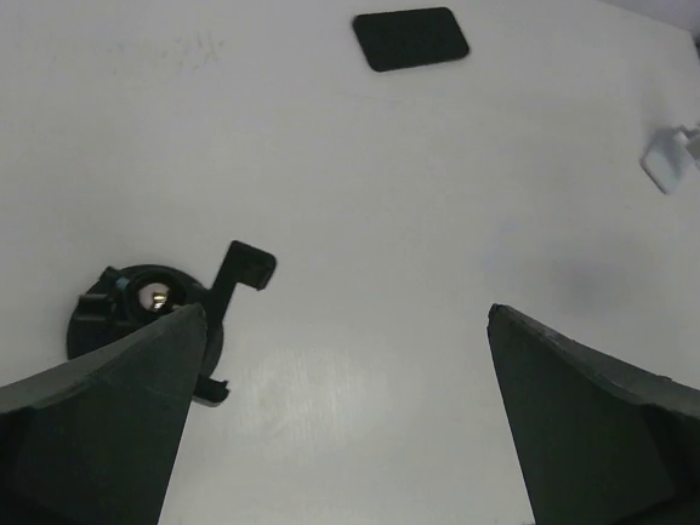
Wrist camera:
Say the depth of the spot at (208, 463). Roughly 0.365 metres
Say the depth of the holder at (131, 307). Roughly 0.213 metres
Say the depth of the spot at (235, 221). Roughly 0.422 metres
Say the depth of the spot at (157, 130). Roughly 0.415 metres
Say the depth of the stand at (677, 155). Roughly 0.702 metres
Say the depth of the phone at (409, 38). Roughly 0.551 metres
